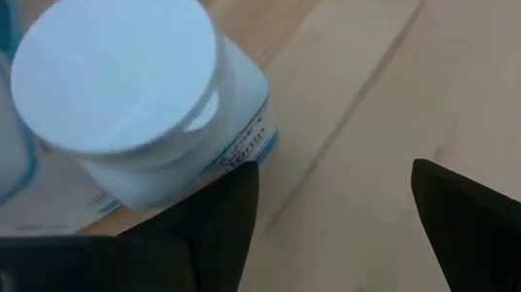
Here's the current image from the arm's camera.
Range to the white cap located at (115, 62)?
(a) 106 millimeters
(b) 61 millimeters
(b)
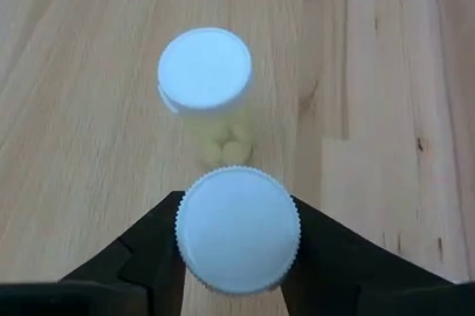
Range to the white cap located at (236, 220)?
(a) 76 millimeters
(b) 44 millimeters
(a)
